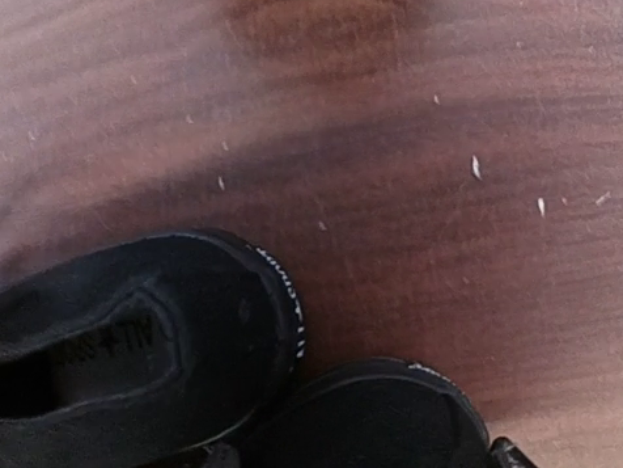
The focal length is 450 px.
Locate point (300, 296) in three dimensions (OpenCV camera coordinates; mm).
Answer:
(-4, 20, 142)

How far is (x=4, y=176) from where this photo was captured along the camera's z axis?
172mm

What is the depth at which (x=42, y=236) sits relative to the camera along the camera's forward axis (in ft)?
0.539

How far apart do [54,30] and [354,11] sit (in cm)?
14.5

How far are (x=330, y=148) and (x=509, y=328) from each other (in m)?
0.082

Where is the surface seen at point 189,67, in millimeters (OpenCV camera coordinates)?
(-48, -63, 158)

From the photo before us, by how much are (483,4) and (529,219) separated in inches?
3.20

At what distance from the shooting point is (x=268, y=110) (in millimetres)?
150

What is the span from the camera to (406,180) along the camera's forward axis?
139 mm

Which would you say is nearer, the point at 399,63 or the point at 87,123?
the point at 399,63

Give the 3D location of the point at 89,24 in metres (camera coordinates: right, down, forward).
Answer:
(-0.104, -0.094, 0.172)

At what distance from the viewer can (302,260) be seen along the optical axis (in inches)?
5.63

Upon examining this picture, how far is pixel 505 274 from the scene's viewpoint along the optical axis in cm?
13.1

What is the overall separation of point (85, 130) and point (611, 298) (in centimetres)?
20.8

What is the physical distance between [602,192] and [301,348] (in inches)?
4.46

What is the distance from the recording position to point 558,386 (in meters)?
0.124

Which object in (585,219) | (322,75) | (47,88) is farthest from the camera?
(47,88)

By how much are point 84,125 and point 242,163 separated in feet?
0.249

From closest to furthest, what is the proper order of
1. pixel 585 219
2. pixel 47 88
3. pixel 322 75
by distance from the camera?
pixel 585 219 < pixel 322 75 < pixel 47 88

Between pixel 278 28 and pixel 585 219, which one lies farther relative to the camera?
pixel 278 28

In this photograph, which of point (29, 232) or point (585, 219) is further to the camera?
point (29, 232)

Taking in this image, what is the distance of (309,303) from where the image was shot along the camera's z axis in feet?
0.463

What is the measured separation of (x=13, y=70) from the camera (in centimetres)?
17.9
